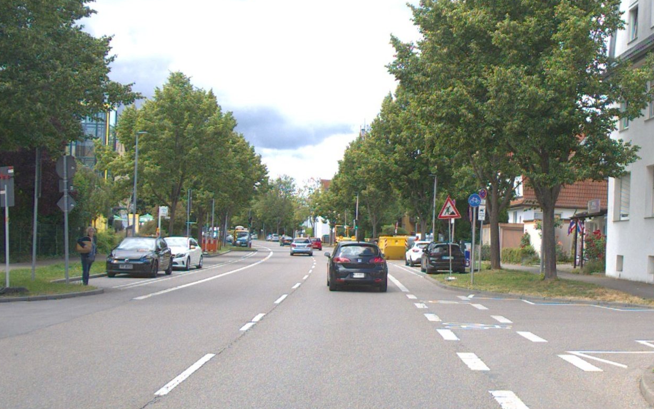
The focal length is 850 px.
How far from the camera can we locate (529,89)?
930 inches

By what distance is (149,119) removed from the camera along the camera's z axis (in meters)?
47.5

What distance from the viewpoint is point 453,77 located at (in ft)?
86.8

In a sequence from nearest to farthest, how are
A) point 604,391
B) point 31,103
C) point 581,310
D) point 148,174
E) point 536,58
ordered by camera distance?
point 604,391
point 581,310
point 31,103
point 536,58
point 148,174

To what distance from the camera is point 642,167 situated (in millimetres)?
29375

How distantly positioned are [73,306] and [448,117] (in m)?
12.2

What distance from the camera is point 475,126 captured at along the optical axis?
25918 millimetres

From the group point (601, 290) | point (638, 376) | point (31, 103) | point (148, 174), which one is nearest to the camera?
point (638, 376)

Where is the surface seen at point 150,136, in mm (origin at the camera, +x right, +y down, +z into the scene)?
(-9609, -3491, 47447)

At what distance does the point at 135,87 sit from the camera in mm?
21679

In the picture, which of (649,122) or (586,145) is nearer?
(586,145)

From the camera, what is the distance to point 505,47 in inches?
979

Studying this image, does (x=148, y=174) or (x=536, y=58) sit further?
(x=148, y=174)

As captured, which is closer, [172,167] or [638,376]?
[638,376]

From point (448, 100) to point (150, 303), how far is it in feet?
34.7

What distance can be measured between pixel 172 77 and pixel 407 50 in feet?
83.6

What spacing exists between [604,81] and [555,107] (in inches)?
131

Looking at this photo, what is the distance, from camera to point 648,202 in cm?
2879

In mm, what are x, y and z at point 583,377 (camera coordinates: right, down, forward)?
(2977, 1904, 9645)

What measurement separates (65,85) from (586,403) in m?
16.3

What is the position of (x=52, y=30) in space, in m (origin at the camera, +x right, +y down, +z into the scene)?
(-7.17, -4.33, 23.12)

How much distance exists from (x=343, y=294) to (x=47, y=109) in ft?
29.0

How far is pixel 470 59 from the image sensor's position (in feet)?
85.0
